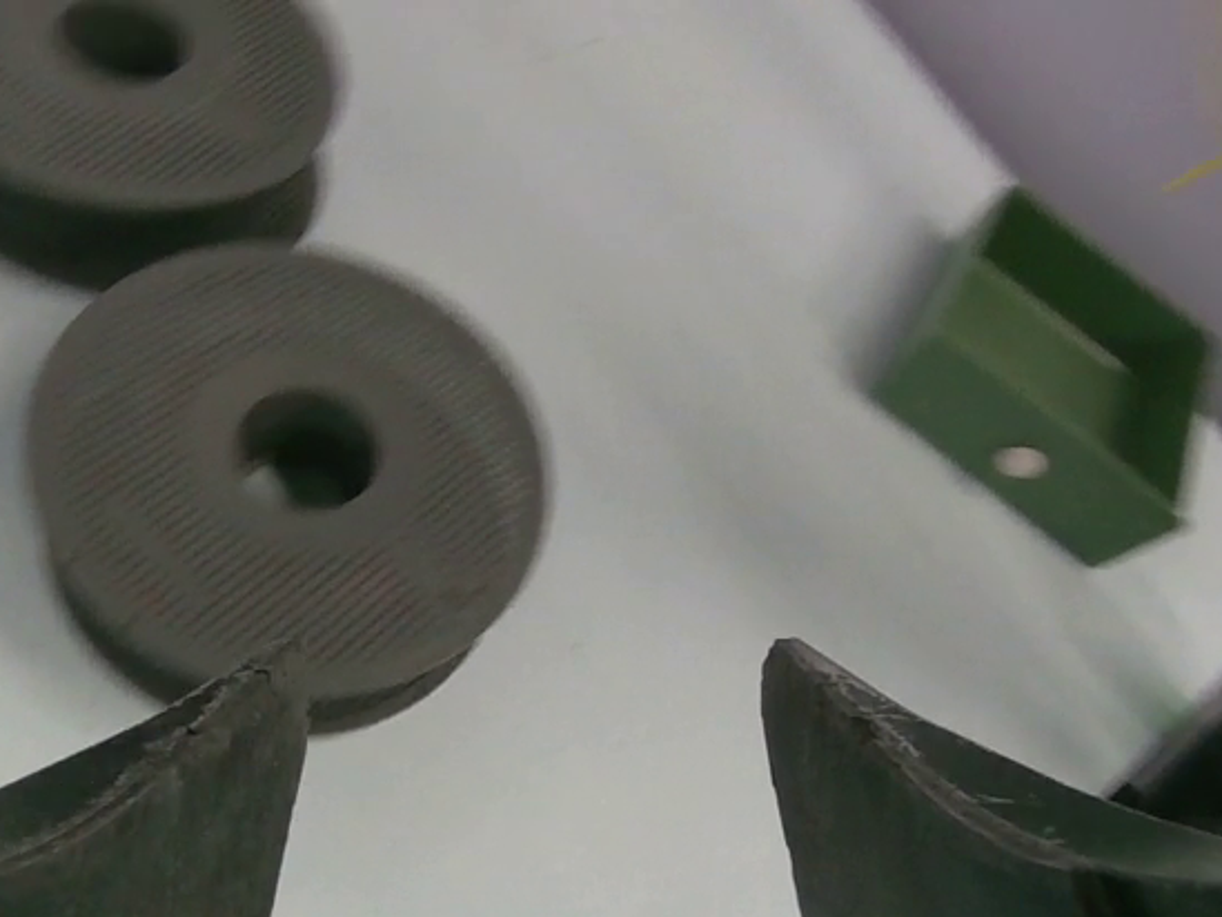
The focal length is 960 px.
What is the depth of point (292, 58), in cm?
45.8
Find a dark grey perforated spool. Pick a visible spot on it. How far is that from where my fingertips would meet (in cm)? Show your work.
Where the fingertips would meet: at (535, 658), depth ≈ 14.9 cm
Dark grey perforated spool: at (252, 357), depth ≈ 37.9 cm
Forward = object depth - fingertip depth = 37.9 - 14.9 = 23.0 cm
Right of the fingertips ≈ -11.5 cm
Down from the fingertips ≈ -9.0 cm
Distance = sqrt(forward^2 + right^2 + down^2) = sqrt(23.0^2 + (-11.5)^2 + (-9.0)^2) = 27.2 cm
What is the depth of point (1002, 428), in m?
0.555
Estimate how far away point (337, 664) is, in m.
0.337
